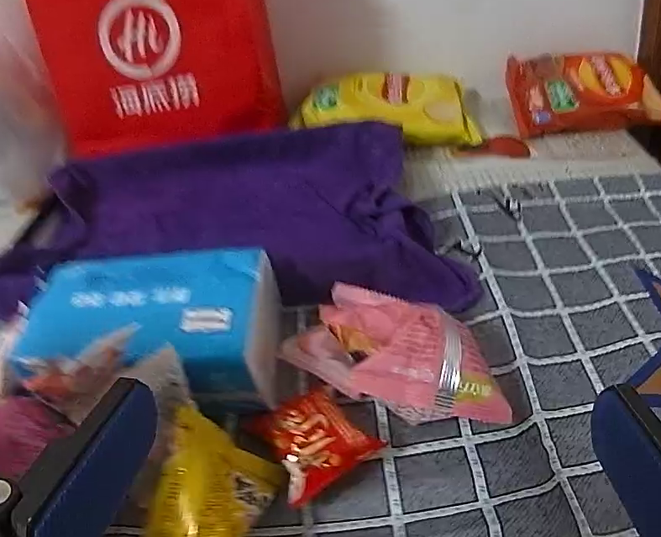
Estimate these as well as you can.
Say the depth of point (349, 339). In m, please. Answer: 0.283 metres
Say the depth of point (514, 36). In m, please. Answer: 0.538 metres
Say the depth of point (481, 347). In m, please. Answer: 0.293 metres
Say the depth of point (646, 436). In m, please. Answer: 0.081 metres
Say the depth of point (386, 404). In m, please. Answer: 0.255 metres
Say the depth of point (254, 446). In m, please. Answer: 0.271 metres
